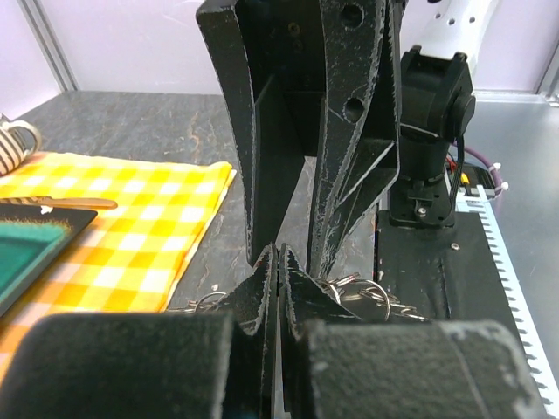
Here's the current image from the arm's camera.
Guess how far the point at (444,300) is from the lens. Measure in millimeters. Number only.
309
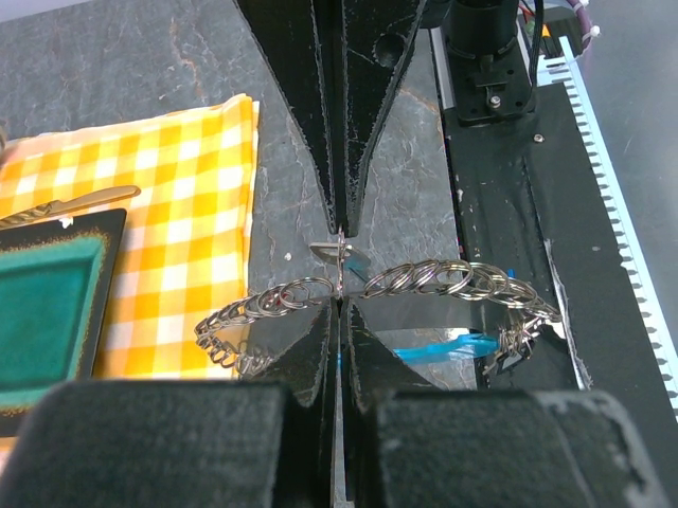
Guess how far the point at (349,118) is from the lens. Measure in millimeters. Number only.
122
